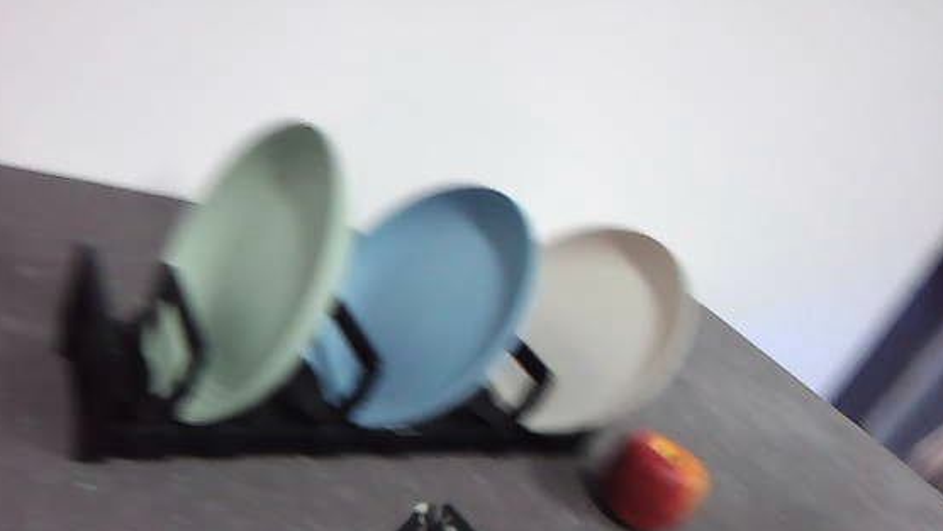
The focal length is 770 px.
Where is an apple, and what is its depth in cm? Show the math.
Position in the image: (657, 484)
Endpoints: (622, 521), (682, 448)
Size in the image = √((682 - 622)² + (521 - 448)²) = 94 px
Physical size ≈ 7.2 cm
Depth = focal length · physical size / size in the image = 770 · 7.2 / 94 = 59.0 cm
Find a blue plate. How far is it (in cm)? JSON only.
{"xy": [443, 273], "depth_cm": 54.3}
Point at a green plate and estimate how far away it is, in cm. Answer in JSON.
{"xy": [258, 255], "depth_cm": 49.3}
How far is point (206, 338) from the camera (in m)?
0.488
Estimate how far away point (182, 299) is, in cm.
47.0
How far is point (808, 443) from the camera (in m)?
0.864
